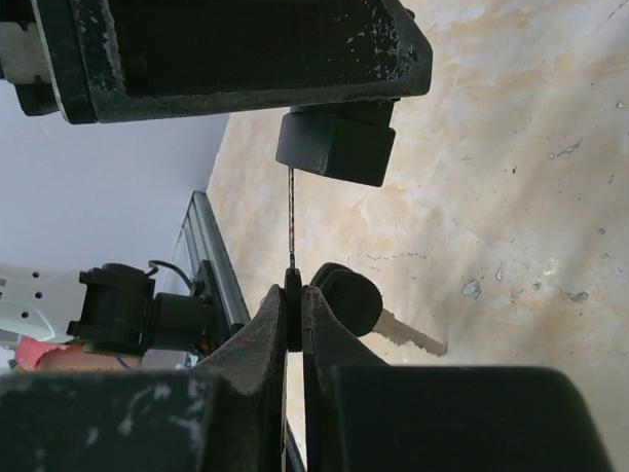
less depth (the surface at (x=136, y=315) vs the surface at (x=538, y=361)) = The surface at (x=538, y=361).
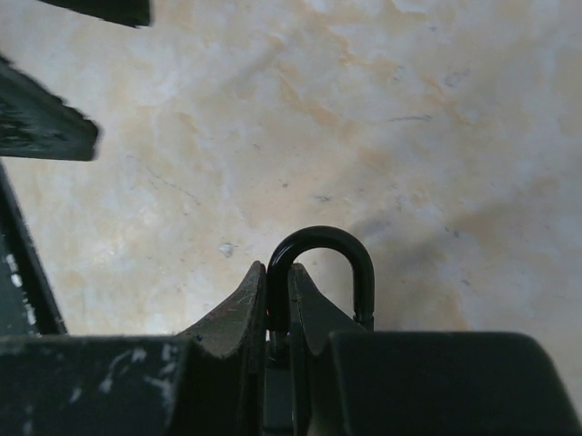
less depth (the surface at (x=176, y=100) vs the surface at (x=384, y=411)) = The surface at (x=384, y=411).
